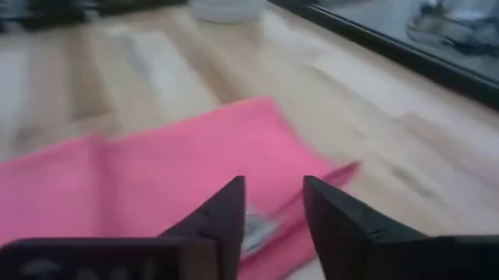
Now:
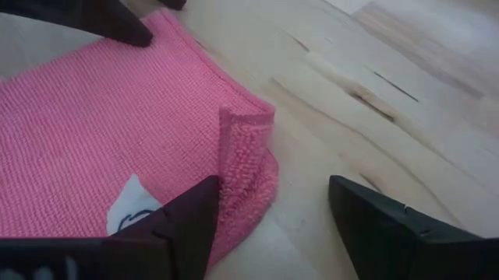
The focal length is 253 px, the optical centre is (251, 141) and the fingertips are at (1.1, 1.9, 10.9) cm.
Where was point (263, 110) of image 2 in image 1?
[341, 165]
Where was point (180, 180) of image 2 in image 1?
[277, 201]
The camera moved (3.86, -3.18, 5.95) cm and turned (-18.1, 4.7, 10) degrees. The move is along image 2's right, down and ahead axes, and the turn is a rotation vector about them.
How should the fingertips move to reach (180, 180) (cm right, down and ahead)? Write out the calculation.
Same point in image 1: (277, 201)
Lens distortion: small
With the camera's turn undone = (277, 201) rotated by (18.1, -4.7, -10) degrees = (259, 117)
Disparity in x = 259 - 180 = 79 px
Pixels from centre = 259 - 251 = 8 px
Depth = (focal length * move right - pixels from centre * move ahead) / disparity = (253 * 3.86 - 8 * 5.95) / 79 = (976.58 - 47.6) / 79 = 928.98 / 79 = 11.8 cm
Right of the camera = (x - centre x) * depth / focal length = (180 - 251) * 11.8 / 253 = -3.3 cm
Down from the camera = (y - centre y) * depth / focal length = (180 - 141) * 11.8 / 253 = 1.8 cm
Offset = (right, down, depth) - fingertips = (-3.3, 1.8, 11.8) - (1.1, 1.9, 10.9) = (-4.4, -0.1, 0.9) cm
If I closed now, would that point be between the fingertips? maybe
